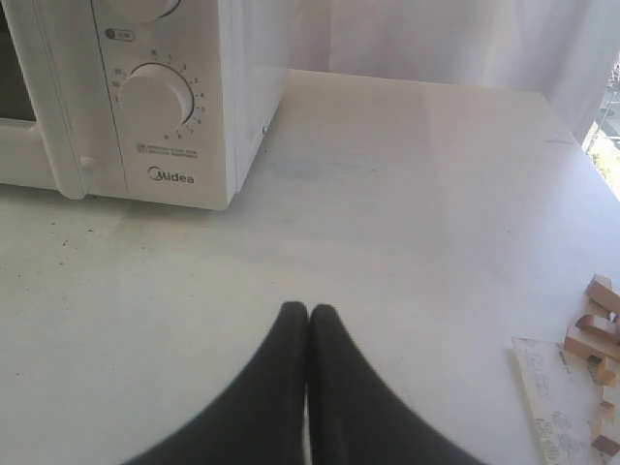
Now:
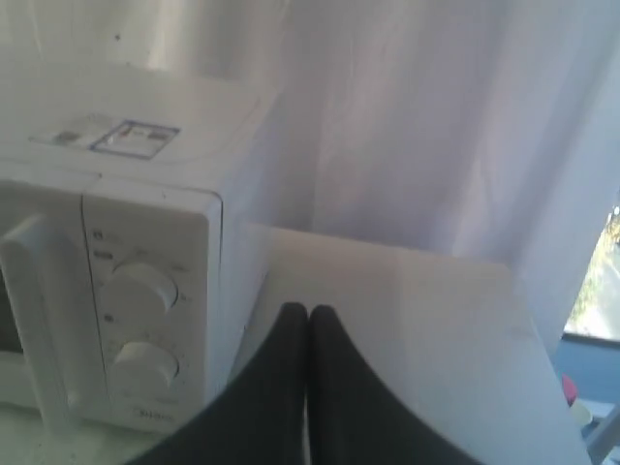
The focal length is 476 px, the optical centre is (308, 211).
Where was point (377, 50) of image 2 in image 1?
out of view
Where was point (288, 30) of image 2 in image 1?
out of view
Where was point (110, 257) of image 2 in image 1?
out of view
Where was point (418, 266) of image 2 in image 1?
[445, 95]
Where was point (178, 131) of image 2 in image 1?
out of view
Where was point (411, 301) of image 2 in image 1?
[438, 119]
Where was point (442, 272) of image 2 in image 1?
[471, 98]
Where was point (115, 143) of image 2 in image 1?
out of view
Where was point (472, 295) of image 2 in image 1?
[504, 114]
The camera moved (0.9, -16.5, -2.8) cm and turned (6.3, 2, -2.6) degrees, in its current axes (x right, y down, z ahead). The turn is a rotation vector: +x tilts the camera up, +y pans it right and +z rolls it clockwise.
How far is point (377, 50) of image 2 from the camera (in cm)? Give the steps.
In image 1: out of view, so can't triangulate
Estimated depth ≈ 64.3 cm
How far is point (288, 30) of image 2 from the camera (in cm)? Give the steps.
In image 1: out of view, so can't triangulate
Estimated depth ≈ 64.9 cm
